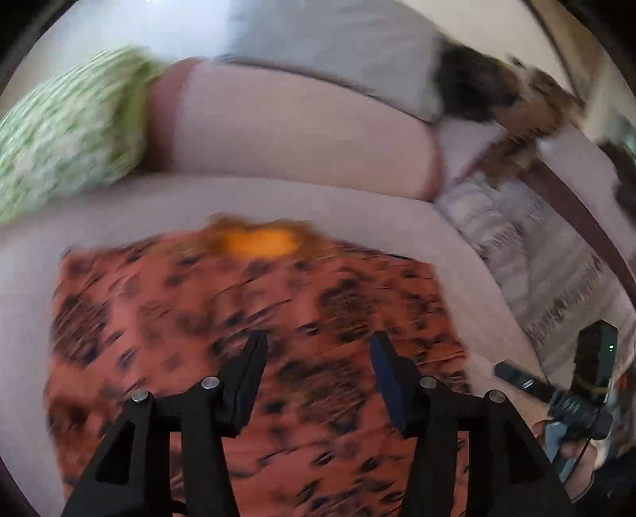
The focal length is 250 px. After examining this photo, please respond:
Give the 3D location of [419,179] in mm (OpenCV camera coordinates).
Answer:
(279, -253, 591)

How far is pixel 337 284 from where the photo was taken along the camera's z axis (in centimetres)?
27.4

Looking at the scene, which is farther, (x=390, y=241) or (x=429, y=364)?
(x=390, y=241)

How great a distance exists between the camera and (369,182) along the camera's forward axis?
546mm

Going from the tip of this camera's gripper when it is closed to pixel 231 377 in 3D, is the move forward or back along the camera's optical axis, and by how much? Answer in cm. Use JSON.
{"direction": "back", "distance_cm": 5.3}

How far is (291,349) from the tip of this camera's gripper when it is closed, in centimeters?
7.9

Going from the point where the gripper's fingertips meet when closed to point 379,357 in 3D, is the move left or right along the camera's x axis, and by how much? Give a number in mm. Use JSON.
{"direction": "right", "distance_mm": 27}

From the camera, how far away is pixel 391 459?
153 millimetres

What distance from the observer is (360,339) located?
231 mm

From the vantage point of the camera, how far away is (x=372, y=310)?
26.5 cm

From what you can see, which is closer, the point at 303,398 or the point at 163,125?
the point at 303,398

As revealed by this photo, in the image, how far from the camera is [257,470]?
126 millimetres

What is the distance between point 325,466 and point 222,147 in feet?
1.628

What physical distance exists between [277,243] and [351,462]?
242 millimetres

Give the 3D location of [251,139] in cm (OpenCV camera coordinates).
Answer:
(-12.6, -25.6, 40.9)

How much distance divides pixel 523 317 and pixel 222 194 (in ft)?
2.094

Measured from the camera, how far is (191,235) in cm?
25.4

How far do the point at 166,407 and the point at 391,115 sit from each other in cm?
67.3

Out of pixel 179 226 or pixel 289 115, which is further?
pixel 289 115

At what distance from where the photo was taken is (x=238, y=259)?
0.256m

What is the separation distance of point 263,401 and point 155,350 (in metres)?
0.099

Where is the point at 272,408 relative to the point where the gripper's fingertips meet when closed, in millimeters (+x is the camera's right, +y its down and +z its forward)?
(-34, 69, 35)

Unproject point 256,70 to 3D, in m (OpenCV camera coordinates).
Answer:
(-0.128, -0.429, 0.374)

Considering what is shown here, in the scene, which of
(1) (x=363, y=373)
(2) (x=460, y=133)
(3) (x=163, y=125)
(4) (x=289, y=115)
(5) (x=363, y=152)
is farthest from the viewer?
(2) (x=460, y=133)

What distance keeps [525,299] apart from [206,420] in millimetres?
619

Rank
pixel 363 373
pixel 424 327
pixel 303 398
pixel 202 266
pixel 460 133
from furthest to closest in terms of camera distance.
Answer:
pixel 460 133, pixel 424 327, pixel 202 266, pixel 363 373, pixel 303 398

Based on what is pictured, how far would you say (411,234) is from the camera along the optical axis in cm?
43.7
